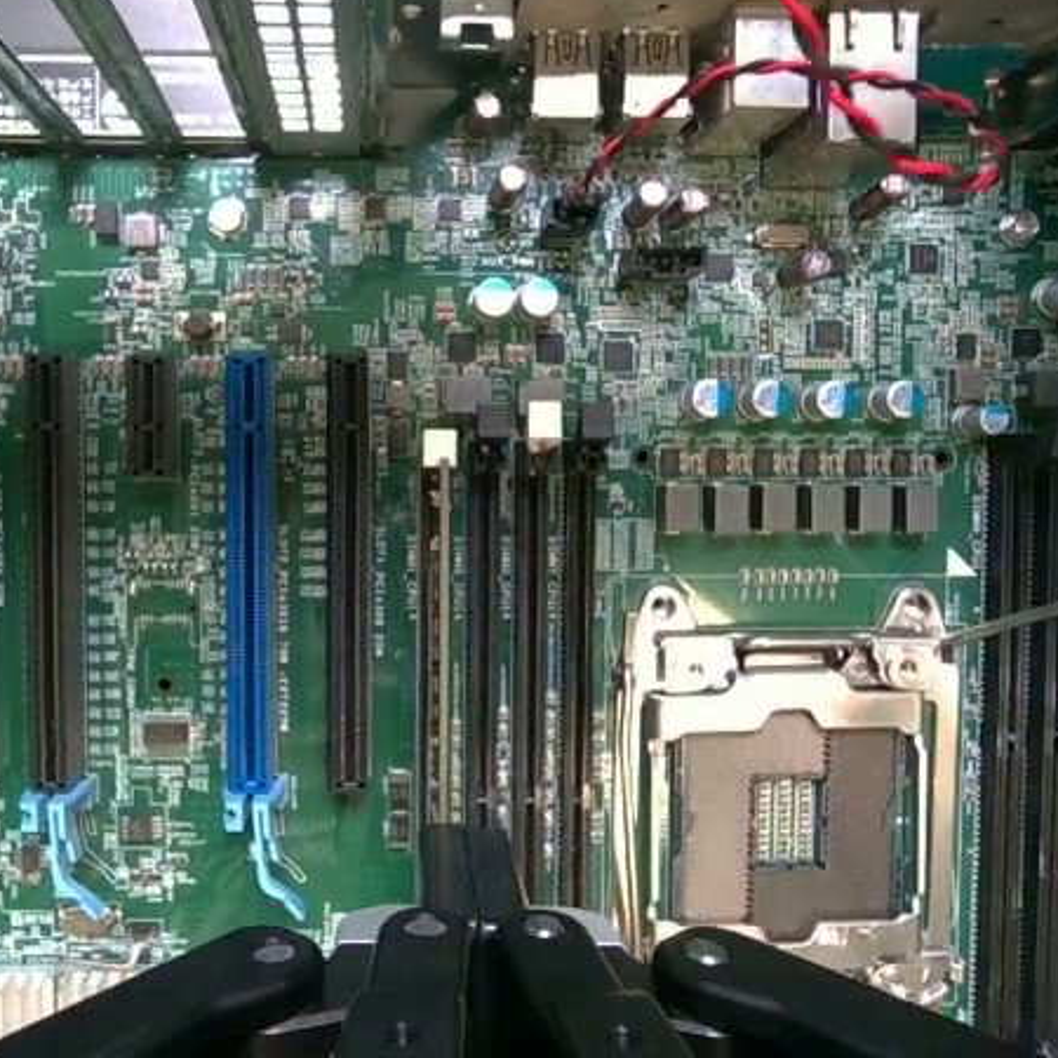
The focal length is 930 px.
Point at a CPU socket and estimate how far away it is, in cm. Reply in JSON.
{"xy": [802, 758], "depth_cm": 20.1}
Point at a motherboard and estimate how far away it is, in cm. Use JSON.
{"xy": [205, 527], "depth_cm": 19.8}
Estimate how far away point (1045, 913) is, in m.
0.200
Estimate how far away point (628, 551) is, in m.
0.201
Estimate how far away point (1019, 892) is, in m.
0.204
